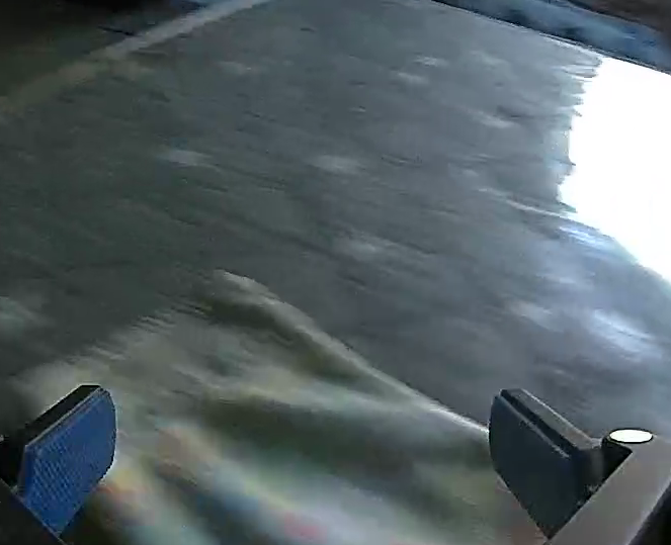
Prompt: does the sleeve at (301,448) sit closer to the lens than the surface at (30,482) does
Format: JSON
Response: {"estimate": false}

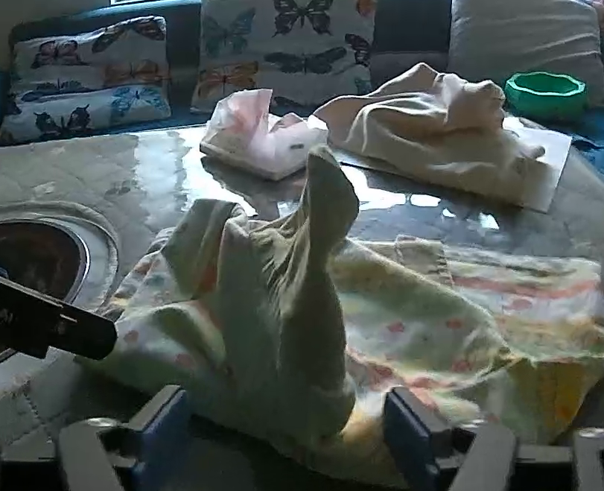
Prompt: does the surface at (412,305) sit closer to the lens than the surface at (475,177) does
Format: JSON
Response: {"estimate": true}

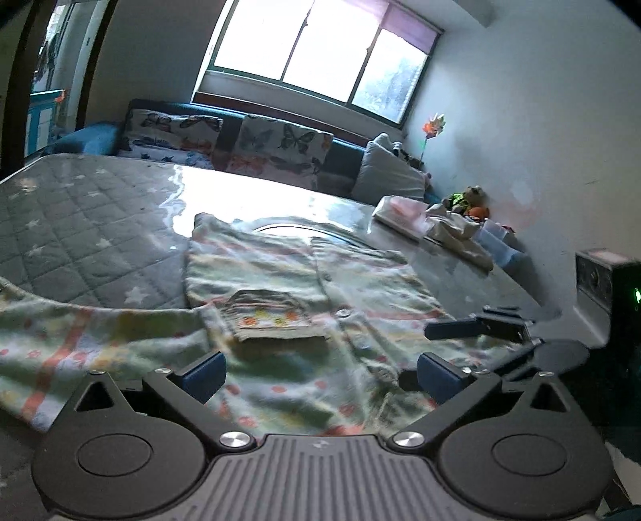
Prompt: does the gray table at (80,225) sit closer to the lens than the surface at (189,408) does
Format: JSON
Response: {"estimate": false}

